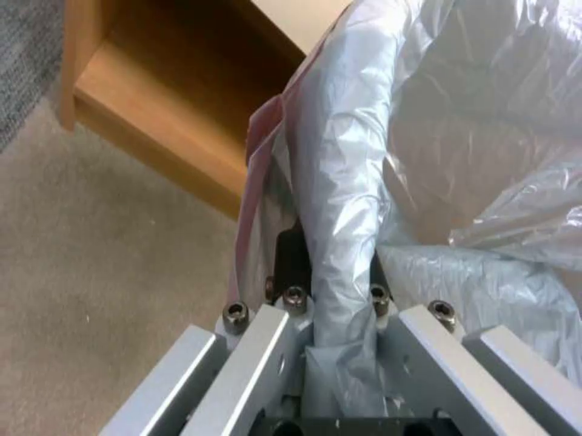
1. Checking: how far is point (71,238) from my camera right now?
0.355 m
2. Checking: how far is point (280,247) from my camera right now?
0.121 m
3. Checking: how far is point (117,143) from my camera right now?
0.416 m
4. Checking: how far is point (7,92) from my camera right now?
0.360 m
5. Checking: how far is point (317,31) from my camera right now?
0.245 m
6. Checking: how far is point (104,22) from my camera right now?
0.360 m
